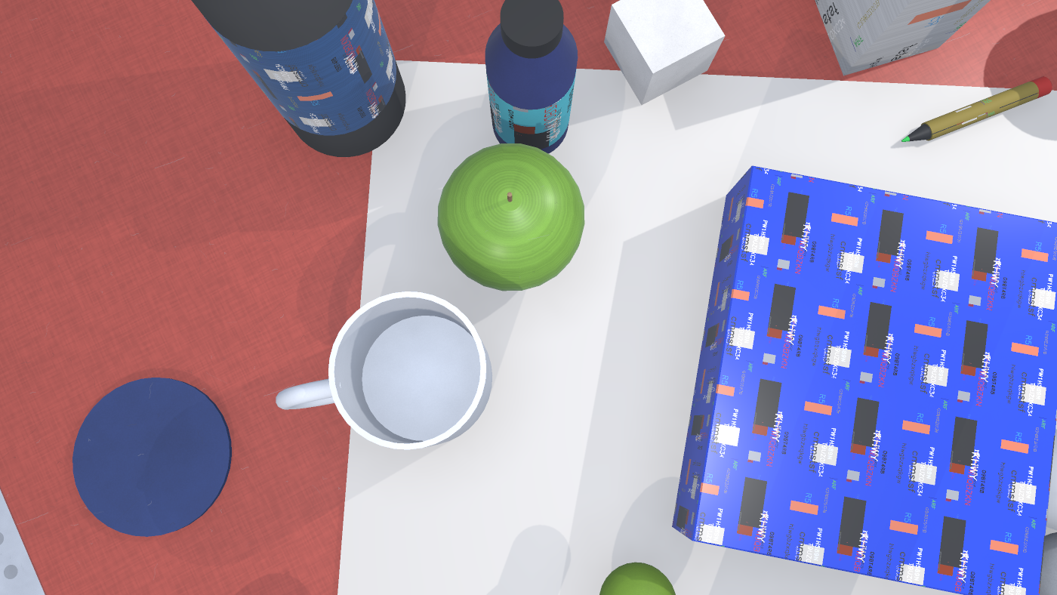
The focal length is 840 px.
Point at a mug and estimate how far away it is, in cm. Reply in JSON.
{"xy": [403, 373], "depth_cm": 50.0}
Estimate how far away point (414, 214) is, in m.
0.52
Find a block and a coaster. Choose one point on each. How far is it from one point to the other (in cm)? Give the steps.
Block: pixel (661, 43), depth ≈ 48.5 cm
Coaster: pixel (152, 457), depth ≈ 49.5 cm
Offset in the image plane ≈ 38.5 cm
Depth offset = 49.5 − 48.5 = 1.0 cm
Straight-line distance = √(offset in the image plane² + depth offset²) = √(38.5² + 1.0²) = 38.5 cm
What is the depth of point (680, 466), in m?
0.50
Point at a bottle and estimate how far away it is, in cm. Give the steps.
Pixel: (531, 74)
Edges: (487, 77), (574, 77)
Apparent span = 574 − 487 = 87 px
True span ≈ 4.5 cm
Distance from the camera = focal length × true span ÷ apparent span = 840 × 4.5 ÷ 87 = 43.4 cm
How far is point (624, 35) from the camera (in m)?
0.49
